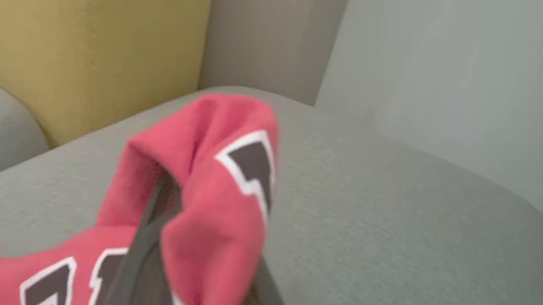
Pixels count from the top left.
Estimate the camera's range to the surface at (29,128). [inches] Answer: 19.2 inches
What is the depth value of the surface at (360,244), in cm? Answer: 34.9 centimetres
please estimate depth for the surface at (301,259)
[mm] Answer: 308 millimetres
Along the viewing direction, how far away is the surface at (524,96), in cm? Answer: 73.7 centimetres
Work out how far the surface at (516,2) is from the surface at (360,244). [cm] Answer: 57.2 centimetres
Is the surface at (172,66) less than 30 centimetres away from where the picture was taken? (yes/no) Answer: no
